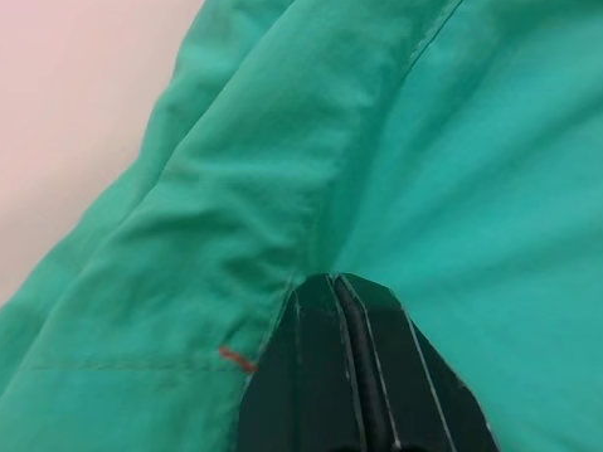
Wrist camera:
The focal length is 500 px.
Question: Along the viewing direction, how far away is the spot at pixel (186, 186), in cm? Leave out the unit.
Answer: 8.4

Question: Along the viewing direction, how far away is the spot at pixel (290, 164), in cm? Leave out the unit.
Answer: 8.9

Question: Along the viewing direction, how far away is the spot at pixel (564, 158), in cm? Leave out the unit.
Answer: 9.7

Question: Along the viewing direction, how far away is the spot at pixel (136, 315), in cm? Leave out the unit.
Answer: 7.7

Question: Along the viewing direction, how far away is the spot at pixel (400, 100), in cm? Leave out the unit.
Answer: 10.0

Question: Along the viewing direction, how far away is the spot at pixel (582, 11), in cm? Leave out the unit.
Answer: 10.2

